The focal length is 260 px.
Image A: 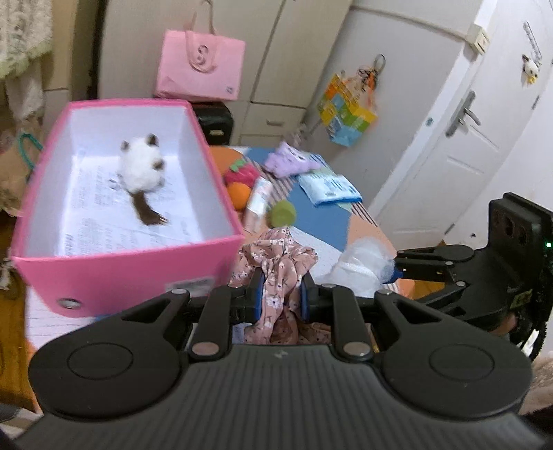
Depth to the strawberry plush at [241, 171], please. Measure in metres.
0.408 meters
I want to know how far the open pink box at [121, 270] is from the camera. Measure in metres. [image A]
0.167 meters
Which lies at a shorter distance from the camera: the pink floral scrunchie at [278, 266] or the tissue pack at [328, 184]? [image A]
The pink floral scrunchie
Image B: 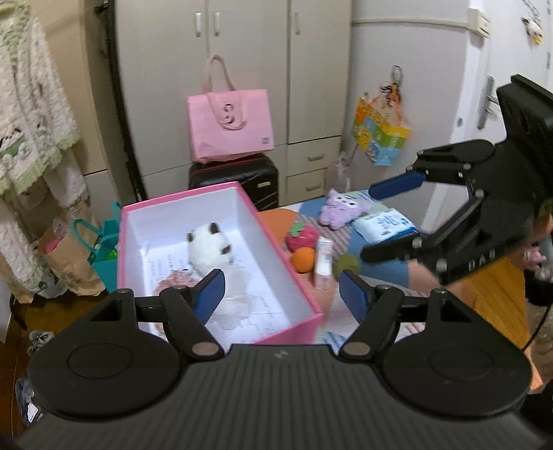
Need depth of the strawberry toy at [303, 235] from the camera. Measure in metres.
0.446 meters
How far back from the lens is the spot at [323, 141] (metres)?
1.319 meters
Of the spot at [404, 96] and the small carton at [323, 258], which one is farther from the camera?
The spot at [404, 96]
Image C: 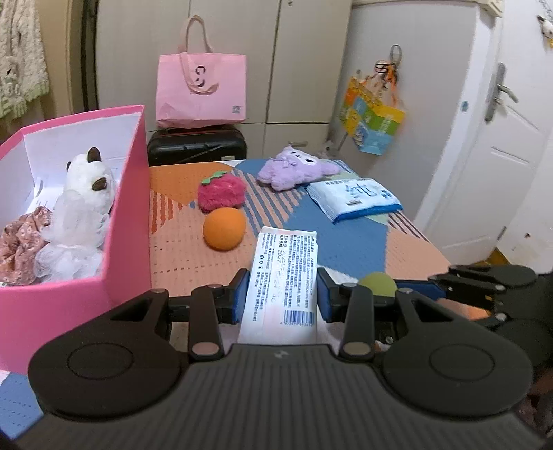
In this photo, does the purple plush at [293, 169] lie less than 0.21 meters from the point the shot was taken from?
No
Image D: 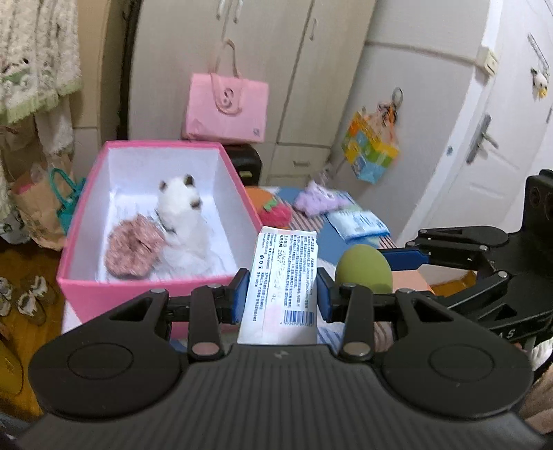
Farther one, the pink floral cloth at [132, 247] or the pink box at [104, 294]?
The pink floral cloth
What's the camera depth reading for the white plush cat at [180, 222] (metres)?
0.307 meters
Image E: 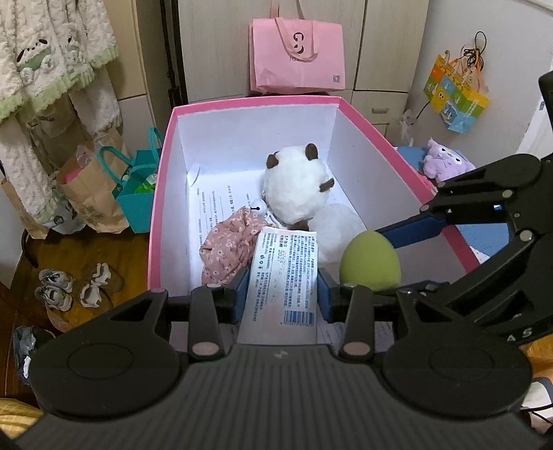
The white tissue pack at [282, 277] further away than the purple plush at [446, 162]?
No
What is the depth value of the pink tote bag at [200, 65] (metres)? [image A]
0.796 meters
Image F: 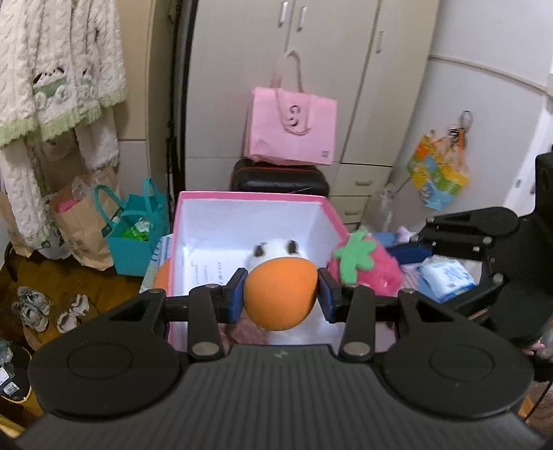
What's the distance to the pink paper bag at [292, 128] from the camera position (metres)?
0.873 meters
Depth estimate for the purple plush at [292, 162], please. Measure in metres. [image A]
0.491 meters
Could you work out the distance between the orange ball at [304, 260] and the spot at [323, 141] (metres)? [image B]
1.039 meters
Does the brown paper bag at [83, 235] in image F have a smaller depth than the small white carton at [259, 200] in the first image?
No
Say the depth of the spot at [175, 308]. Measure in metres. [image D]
0.088 meters
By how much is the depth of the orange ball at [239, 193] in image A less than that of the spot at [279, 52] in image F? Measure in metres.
0.426 meters
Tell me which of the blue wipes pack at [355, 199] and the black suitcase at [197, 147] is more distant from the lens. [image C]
The black suitcase
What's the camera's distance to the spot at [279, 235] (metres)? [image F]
0.391 meters
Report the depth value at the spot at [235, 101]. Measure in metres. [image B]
0.917 meters
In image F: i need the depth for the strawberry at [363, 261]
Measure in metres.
0.166 meters
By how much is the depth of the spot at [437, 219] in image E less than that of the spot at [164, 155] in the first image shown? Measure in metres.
0.271 meters
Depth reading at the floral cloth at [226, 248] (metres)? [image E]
0.212 meters
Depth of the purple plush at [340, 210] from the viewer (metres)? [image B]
0.513 meters
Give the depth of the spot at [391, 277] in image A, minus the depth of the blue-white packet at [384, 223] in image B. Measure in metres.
-0.256 meters
